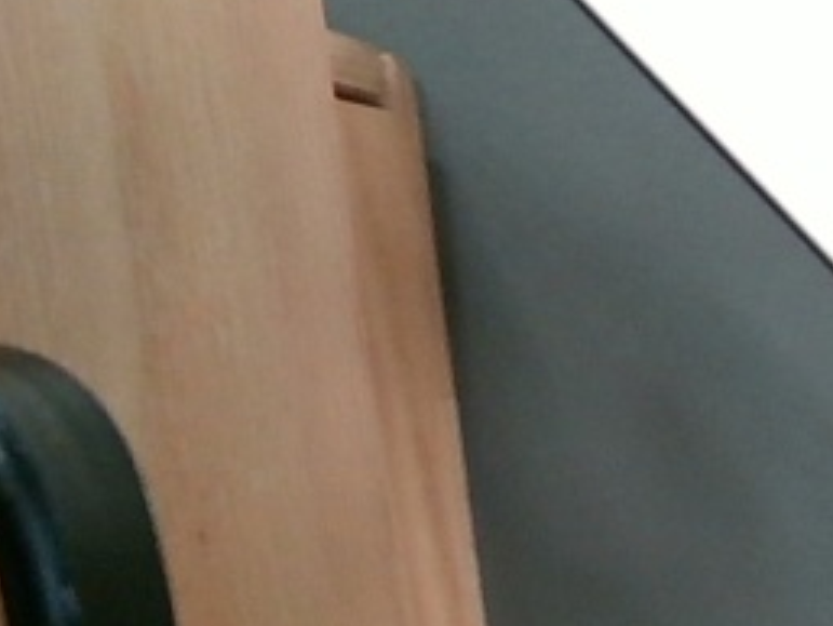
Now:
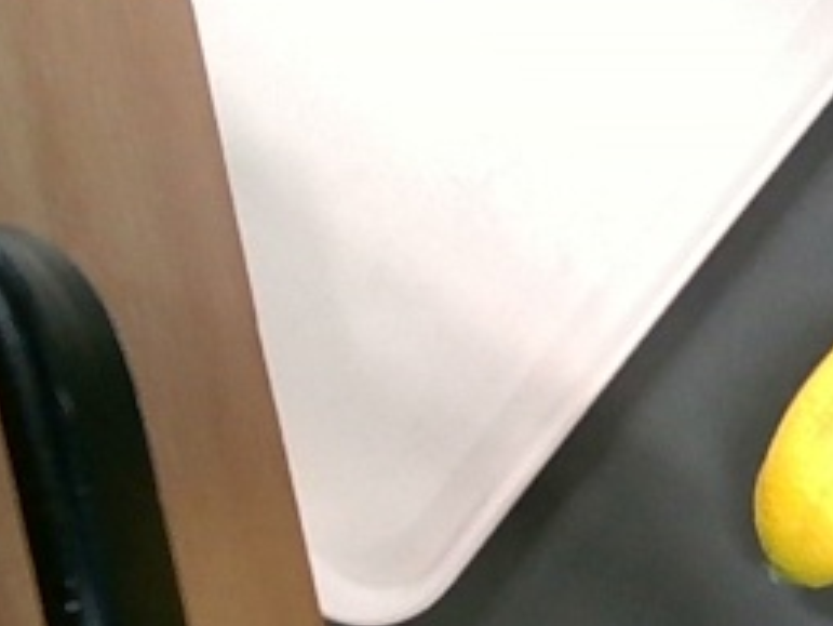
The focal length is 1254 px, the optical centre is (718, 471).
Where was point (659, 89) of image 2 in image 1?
out of view
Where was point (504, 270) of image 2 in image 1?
out of view
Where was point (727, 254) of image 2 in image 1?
out of view
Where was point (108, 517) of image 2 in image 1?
on the gripper
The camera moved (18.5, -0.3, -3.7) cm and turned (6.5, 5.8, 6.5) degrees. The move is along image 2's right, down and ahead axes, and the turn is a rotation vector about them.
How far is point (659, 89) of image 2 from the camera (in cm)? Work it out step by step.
Match in image 1: out of view, so can't triangulate
Estimated depth ≈ 36.5 cm
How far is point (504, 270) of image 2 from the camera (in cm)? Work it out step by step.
Match in image 1: out of view, so can't triangulate
Estimated depth ≈ 37.5 cm
